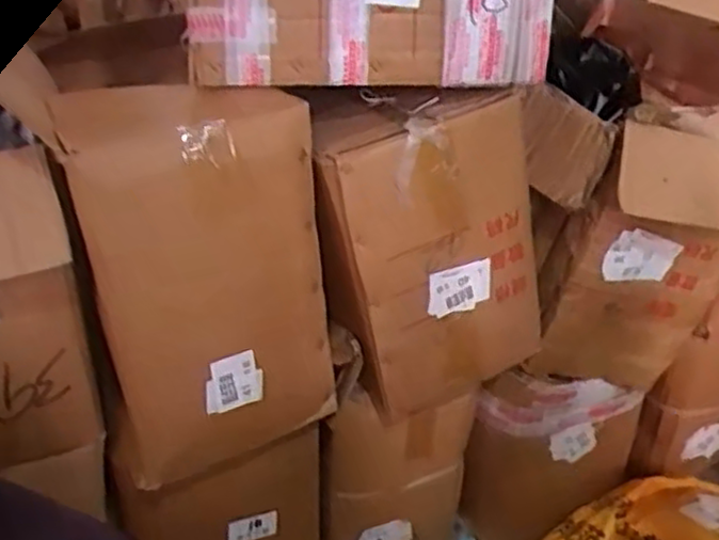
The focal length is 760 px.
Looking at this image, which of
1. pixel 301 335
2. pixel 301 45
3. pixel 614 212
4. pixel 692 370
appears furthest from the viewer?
pixel 692 370

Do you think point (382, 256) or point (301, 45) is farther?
point (382, 256)

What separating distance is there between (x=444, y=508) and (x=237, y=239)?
2.559 feet

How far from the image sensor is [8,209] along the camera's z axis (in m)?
0.847

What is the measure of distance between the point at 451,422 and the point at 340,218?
0.492 m

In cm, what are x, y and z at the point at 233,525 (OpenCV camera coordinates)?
(-19.5, 39.4, 117.0)

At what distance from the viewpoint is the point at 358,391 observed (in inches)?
47.03

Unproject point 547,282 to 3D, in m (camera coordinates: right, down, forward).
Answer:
(0.318, 0.021, 1.282)

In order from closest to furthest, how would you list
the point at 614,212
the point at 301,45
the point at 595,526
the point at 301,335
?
the point at 301,45 < the point at 301,335 < the point at 614,212 < the point at 595,526

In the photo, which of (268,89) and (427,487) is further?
(427,487)

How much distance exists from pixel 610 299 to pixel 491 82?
432 mm

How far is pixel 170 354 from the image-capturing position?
0.957 m

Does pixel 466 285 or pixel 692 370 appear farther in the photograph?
pixel 692 370

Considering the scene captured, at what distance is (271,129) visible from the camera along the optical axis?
0.861 m

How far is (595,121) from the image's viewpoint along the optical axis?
118.9 cm

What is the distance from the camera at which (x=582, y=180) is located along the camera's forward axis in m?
1.218

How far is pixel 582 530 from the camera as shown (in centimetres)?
132.1

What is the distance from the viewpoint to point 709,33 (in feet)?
4.439

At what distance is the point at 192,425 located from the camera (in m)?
0.995

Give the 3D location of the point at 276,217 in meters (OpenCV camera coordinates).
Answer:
(-0.098, -0.063, 0.900)

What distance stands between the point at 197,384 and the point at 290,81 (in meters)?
0.407

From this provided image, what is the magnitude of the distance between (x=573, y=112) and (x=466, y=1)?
0.320 meters

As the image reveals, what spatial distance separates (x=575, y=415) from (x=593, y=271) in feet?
0.983
